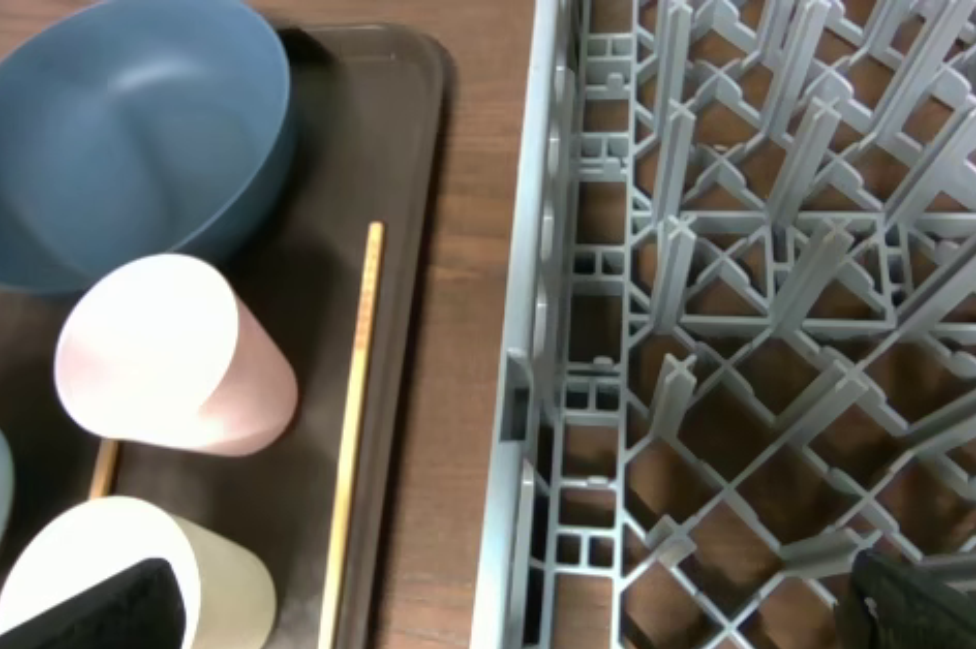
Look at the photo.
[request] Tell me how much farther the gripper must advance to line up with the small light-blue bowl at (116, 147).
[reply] ~0.350 meters
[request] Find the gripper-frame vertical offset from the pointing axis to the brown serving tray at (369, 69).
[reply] up by 0.068 meters
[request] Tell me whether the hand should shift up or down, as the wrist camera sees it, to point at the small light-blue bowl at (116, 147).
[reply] up
